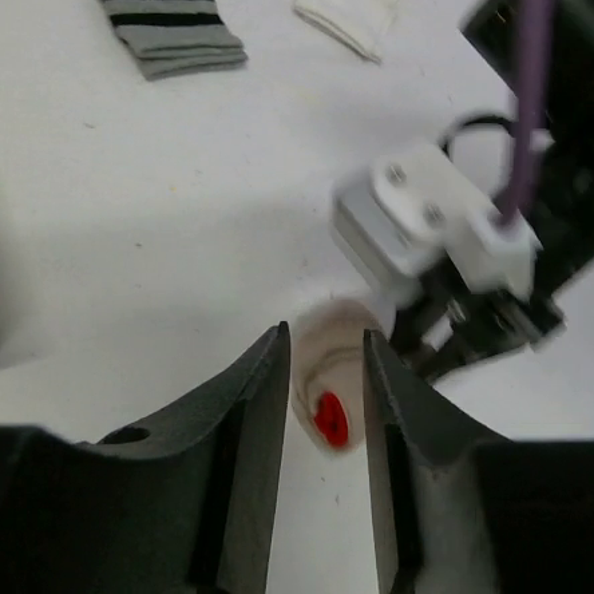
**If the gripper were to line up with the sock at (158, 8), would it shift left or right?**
left

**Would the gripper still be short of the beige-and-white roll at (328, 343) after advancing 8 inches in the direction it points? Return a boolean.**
False

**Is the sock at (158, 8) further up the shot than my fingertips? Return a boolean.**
True

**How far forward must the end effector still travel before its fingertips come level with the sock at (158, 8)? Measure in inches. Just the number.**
10.3

